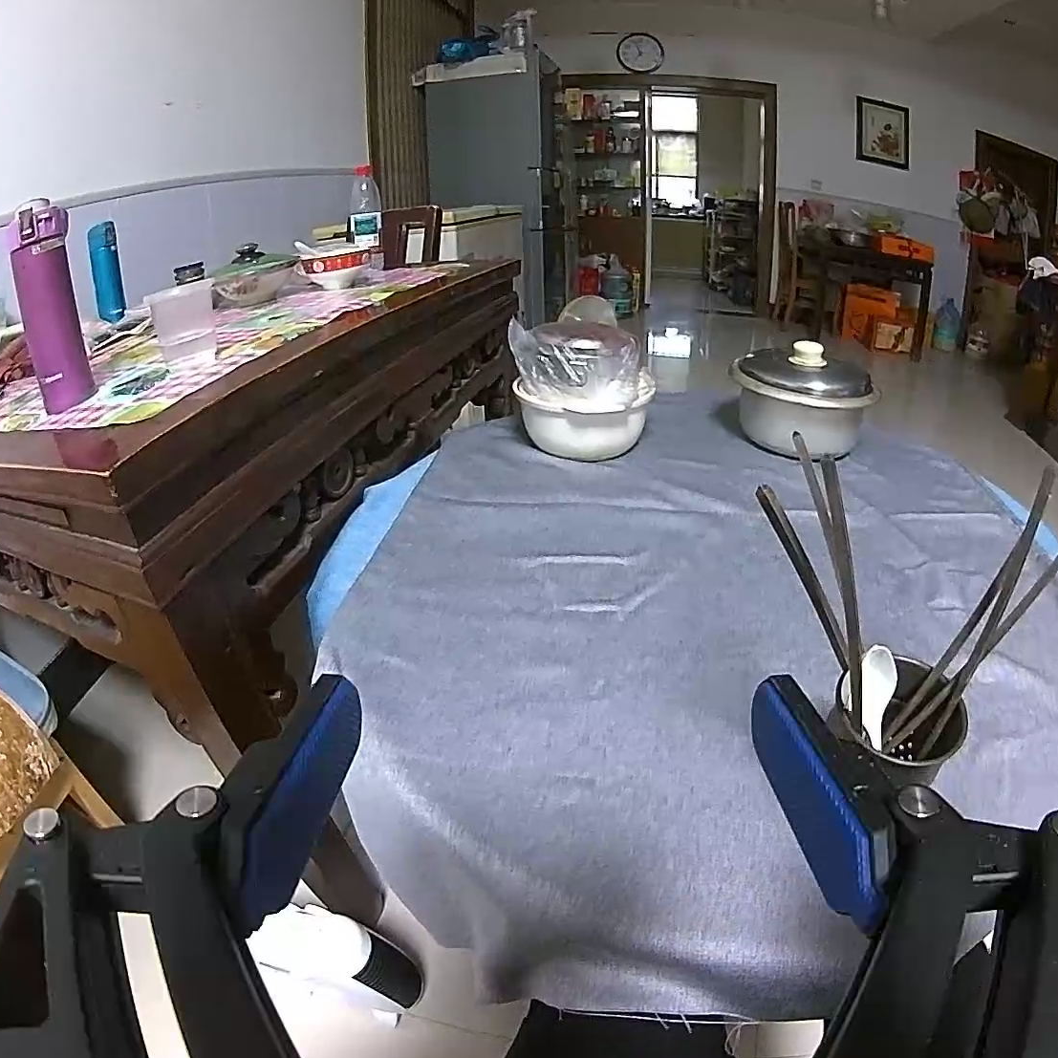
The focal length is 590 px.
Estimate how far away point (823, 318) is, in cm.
399.8
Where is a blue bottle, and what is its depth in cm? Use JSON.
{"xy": [103, 238], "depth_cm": 78.4}
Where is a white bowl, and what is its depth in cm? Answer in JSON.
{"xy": [565, 433], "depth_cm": 70.8}
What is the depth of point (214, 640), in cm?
42.0
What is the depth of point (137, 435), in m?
0.34
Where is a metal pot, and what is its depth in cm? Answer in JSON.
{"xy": [793, 389], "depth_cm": 68.9}
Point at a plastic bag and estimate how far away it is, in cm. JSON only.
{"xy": [571, 363], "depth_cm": 66.8}
